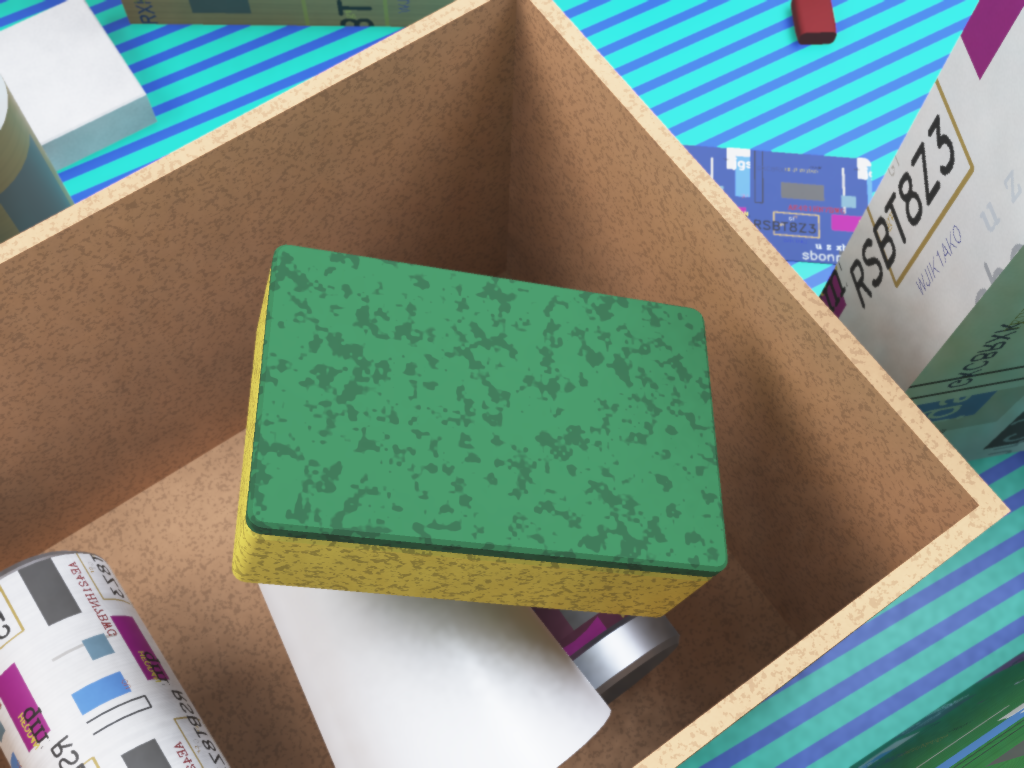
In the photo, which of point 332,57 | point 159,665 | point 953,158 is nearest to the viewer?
point 953,158

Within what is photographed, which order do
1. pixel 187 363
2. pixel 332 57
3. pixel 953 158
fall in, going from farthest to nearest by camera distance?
pixel 332 57, pixel 187 363, pixel 953 158

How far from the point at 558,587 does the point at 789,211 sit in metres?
0.27

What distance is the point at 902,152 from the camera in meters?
0.36

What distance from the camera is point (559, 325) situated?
308mm

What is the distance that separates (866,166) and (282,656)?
0.32 m

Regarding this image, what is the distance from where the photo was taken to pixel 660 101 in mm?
541

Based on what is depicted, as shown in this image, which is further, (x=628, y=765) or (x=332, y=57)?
(x=332, y=57)

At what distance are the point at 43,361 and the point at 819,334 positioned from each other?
0.22m

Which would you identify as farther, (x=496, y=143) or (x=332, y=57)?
(x=332, y=57)

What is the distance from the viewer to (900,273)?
1.222ft

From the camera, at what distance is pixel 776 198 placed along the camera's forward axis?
0.52 m

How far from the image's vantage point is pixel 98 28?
0.52 metres

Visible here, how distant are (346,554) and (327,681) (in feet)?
0.22

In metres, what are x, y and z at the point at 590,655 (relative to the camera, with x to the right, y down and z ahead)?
(0.024, 0.084, 0.378)

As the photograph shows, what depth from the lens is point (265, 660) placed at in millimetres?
435

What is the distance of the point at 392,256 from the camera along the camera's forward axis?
43.2 centimetres

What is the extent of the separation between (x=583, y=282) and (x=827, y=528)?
0.407 feet

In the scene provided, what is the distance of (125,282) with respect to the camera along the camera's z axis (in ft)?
1.14

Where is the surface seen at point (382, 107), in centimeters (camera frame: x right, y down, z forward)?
(-3.8, -8.1, 35.6)

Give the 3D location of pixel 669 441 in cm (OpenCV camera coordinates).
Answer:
(3.9, 1.4, 30.2)

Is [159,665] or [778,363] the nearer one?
[778,363]

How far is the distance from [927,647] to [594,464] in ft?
0.71
